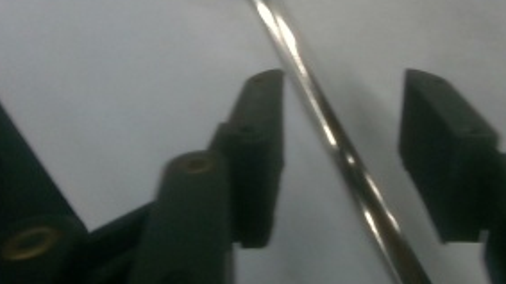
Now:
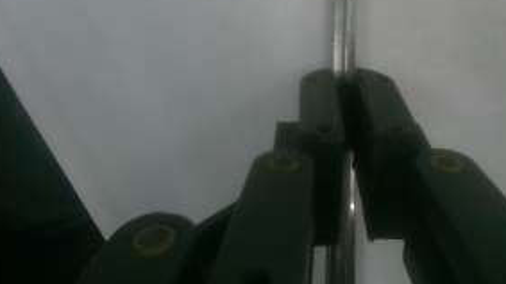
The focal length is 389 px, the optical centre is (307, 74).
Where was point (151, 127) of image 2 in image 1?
[147, 157]
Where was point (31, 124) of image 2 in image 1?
[56, 179]
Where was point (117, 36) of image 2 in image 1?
[111, 91]
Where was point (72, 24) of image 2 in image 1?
[79, 91]
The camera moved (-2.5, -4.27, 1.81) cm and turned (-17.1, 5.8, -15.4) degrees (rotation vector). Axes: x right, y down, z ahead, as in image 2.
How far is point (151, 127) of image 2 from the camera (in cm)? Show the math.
Match in image 1: (147, 157)
Lens distortion: small
With the camera's turn undone = (147, 157) rotated by (17.1, -5.8, 15.4) degrees = (98, -11)
Parallax in y = -11 − 127 = -138 px
Pixels from centre = -11 − 74 = -85 px
Depth = (focal length × move down − pixels from centre × move ahead) ÷ parallax = (389 × (-4.27) − (-85) × 1.81) ÷ (-138) = (-1661.03 − (-153.85)) ÷ (-138) = -1507.18 ÷ (-138) = 10.9 cm
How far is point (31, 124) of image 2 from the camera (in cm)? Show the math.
Match in image 1: (56, 179)
Lens distortion: small
With the camera's turn undone = (56, 179) rotated by (17.1, -5.8, 15.4) degrees = (-5, -15)
Parallax in y = -15 − 124 = -139 px
Pixels from centre = -15 − 74 = -89 px
Depth = (focal length × move down − pixels from centre × move ahead) ÷ parallax = (389 × (-4.27) − (-89) × 1.81) ÷ (-139) = (-1661.03 − (-161.09)) ÷ (-139) = -1499.94 ÷ (-139) = 10.8 cm
